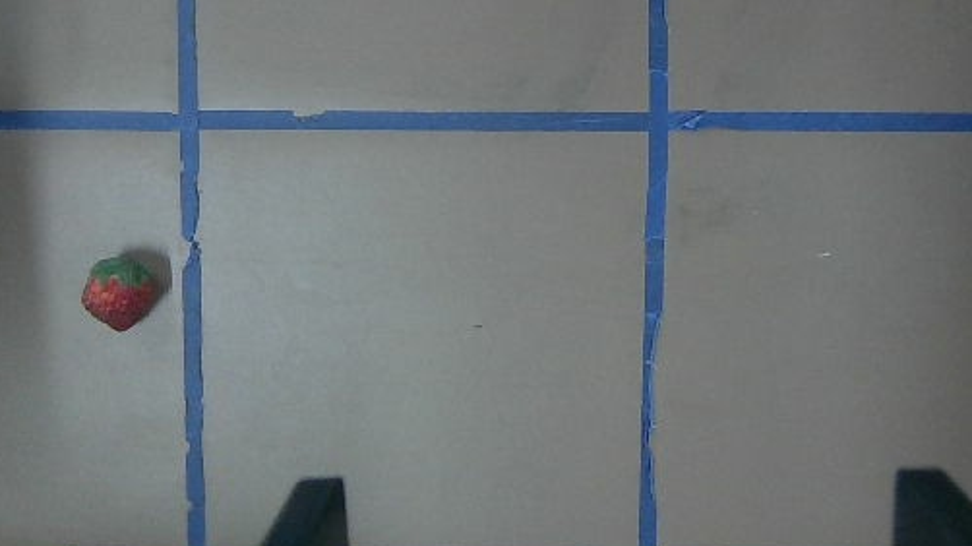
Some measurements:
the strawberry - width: 3.4 cm.
